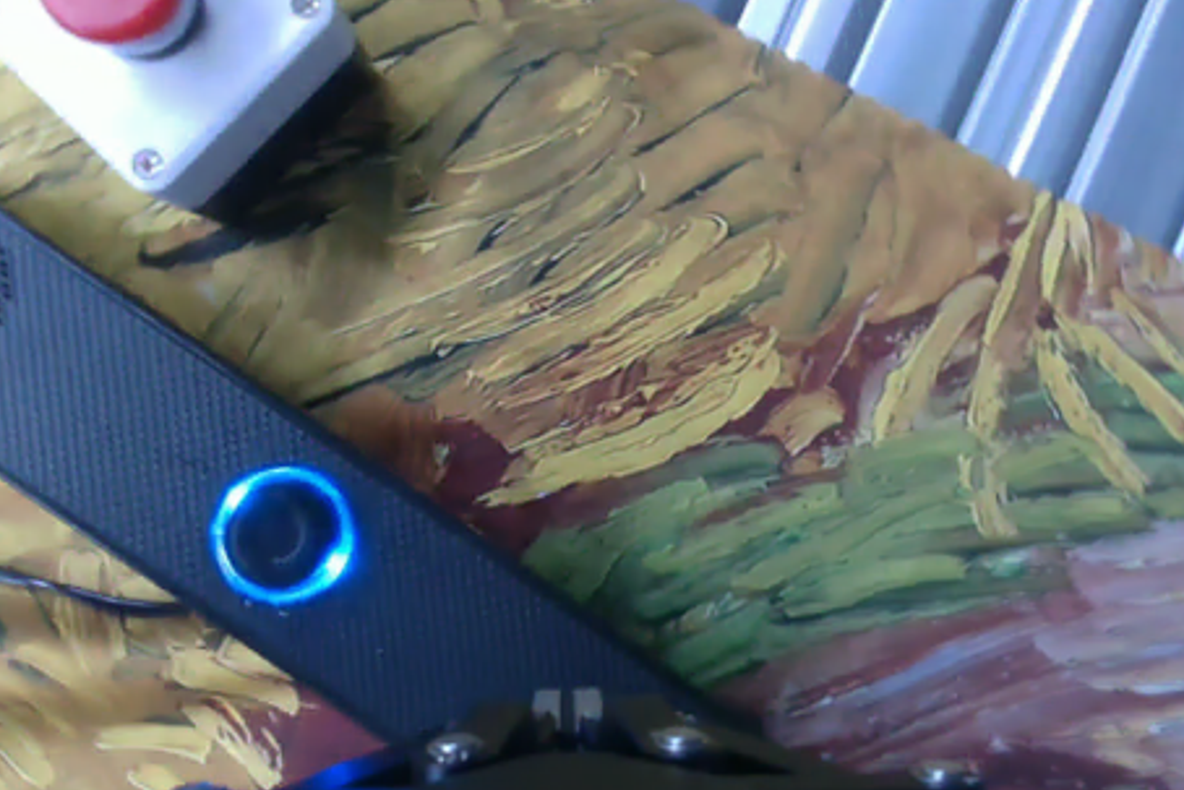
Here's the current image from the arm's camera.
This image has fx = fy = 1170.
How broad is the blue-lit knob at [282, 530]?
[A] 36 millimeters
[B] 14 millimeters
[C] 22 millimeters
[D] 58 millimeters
[A]
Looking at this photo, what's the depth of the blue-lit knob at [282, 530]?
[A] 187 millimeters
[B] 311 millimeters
[B]
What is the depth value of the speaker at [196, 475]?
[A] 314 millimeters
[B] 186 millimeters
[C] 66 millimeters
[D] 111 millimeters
[A]
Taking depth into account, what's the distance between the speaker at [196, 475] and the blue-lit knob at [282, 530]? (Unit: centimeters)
2.8 centimeters
